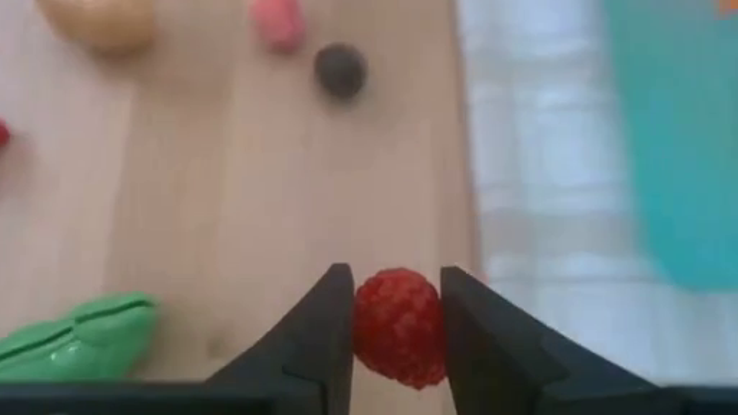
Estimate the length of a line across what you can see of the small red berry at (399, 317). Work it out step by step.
True size ≈ 2.5 cm
Edge pixels: (399, 268), (399, 382)
Apparent size = 382 − 268 = 114 px
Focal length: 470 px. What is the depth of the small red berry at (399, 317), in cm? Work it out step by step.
Depth = focal length × true size / apparent size = 470 × 2.5 / 114 = 10.3 cm
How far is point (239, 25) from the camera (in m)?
0.243
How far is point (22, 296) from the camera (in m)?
0.199
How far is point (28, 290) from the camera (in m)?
0.199
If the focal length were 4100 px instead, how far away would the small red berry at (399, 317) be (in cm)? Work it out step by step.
Depth = focal length × true size / apparent size = 4100 × 2.5 / 114 = 89.9 cm
